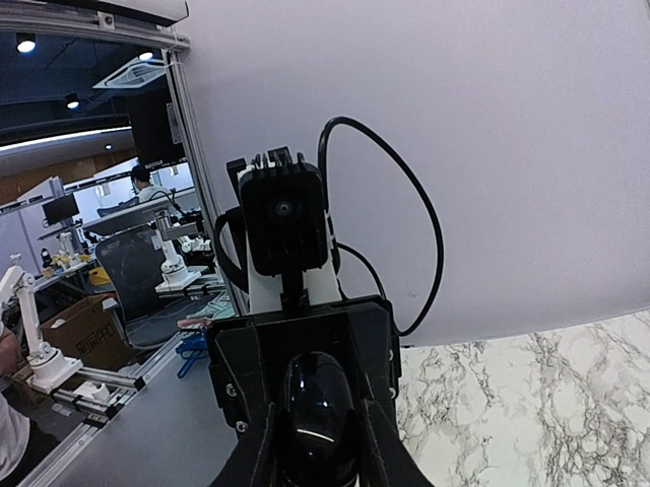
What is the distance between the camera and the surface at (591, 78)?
0.461m
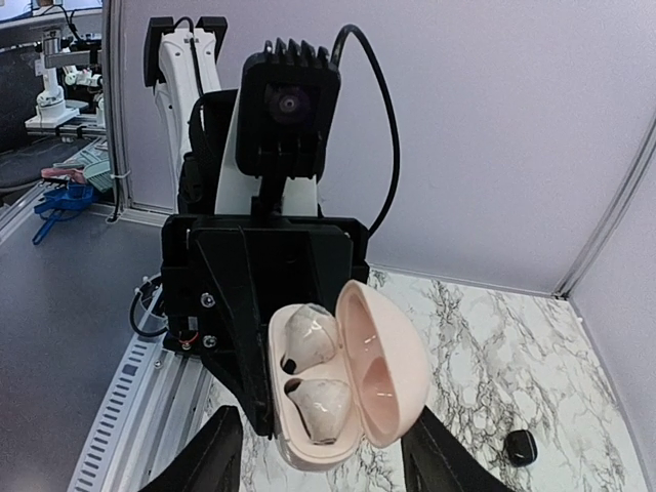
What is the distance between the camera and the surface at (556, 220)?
0.631m
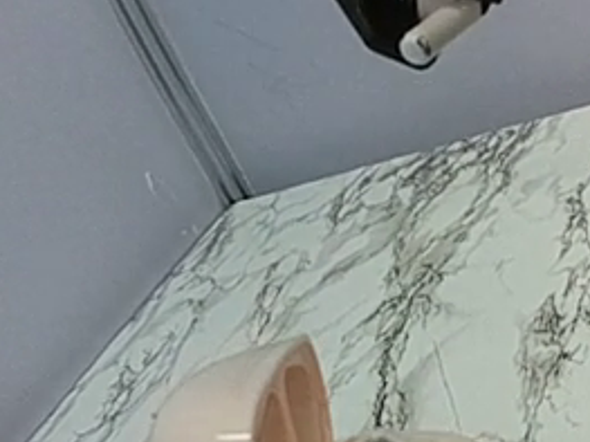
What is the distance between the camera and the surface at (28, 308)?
0.762m
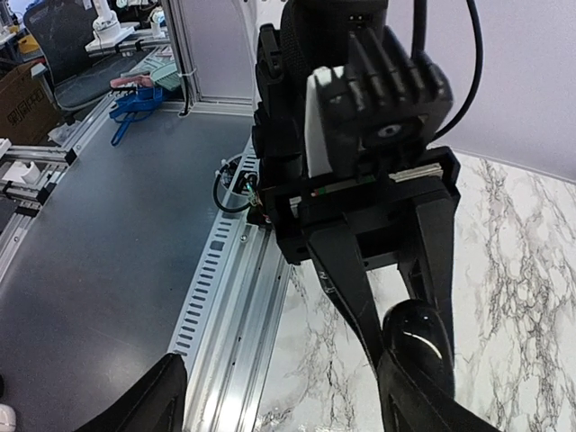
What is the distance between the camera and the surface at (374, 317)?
0.119m
